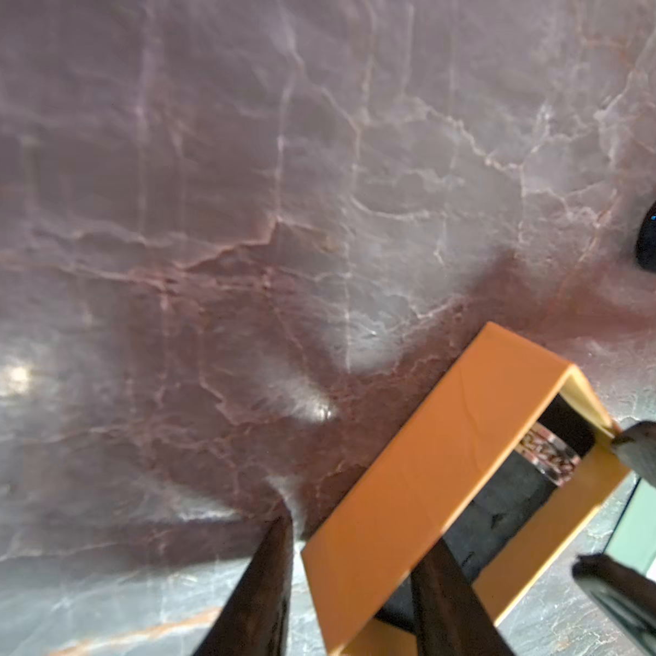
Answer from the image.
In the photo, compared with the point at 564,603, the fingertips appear higher.
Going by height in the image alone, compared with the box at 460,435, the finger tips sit lower.
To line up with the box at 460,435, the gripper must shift right.
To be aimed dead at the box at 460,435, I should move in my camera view up.
